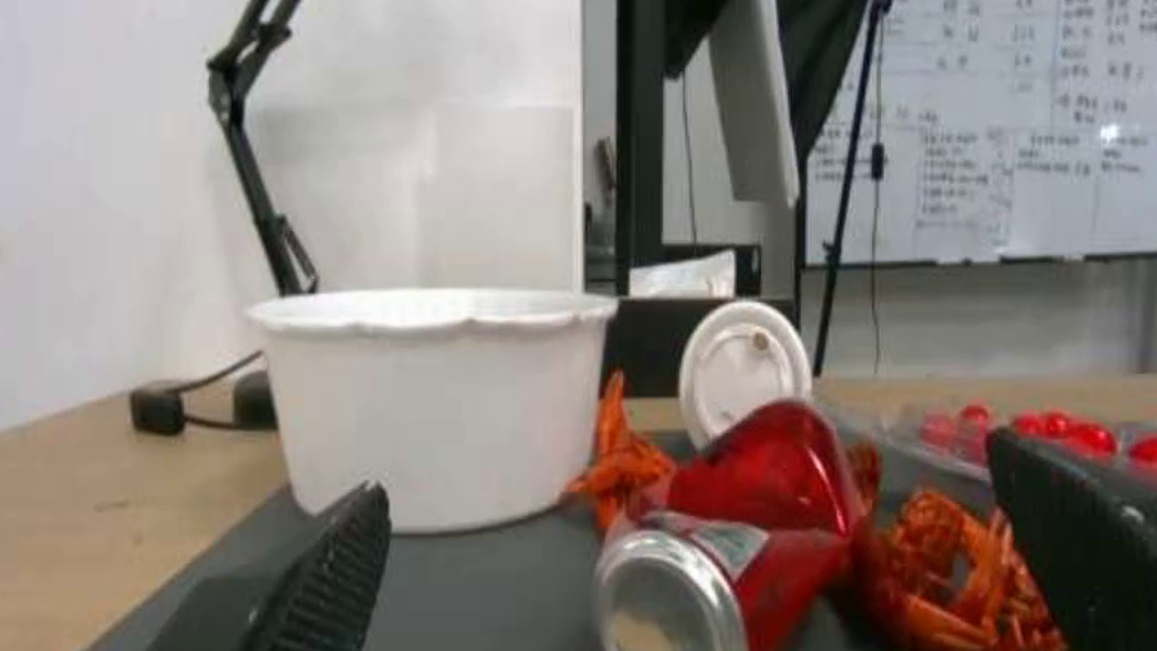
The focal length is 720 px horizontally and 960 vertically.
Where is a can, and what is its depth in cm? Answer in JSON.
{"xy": [699, 599], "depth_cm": 20.6}
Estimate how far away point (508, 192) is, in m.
0.77
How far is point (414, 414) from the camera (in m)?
0.36
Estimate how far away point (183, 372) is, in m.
0.79
